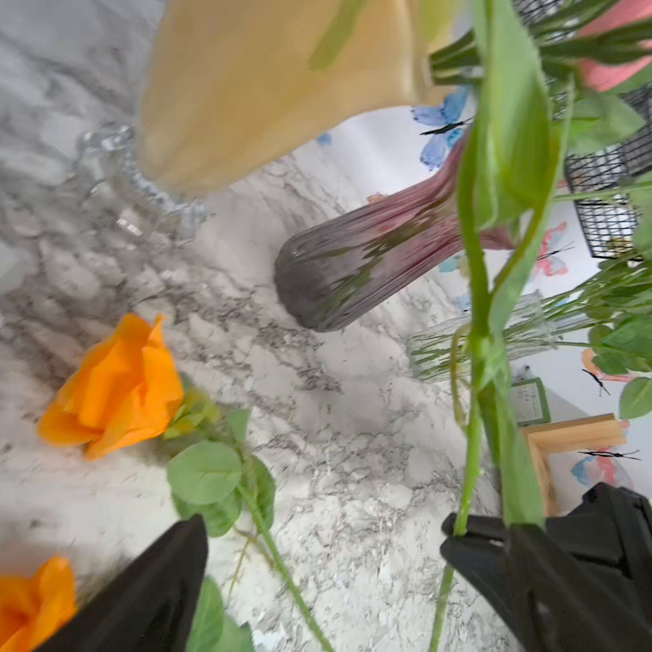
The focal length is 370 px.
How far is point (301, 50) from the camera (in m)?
0.154
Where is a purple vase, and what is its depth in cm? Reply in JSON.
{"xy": [347, 263], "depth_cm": 32.5}
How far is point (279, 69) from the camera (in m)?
0.163
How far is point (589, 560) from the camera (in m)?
0.157
